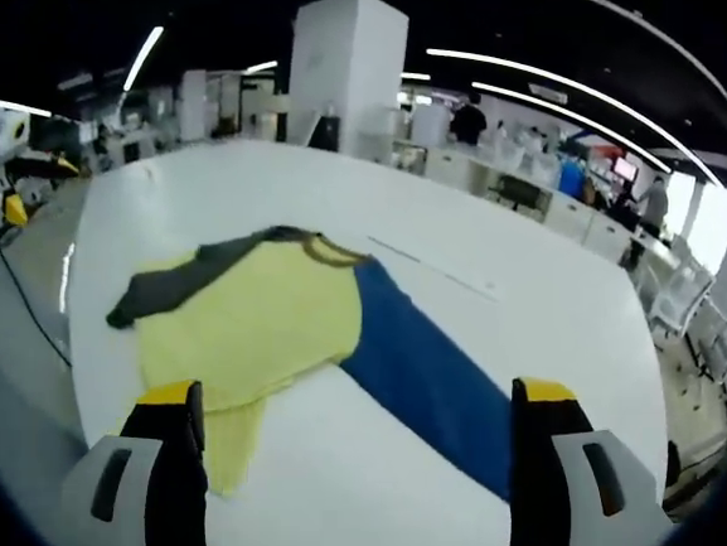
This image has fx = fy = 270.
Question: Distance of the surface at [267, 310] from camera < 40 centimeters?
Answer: Yes

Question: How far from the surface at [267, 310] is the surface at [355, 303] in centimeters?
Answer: 11.9

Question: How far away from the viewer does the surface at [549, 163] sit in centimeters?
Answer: 168.9

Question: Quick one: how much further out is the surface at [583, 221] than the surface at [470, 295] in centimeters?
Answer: 113.5

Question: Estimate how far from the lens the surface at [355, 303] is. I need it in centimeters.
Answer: 36.5

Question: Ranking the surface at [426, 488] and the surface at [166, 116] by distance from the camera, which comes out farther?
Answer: surface at [166, 116]

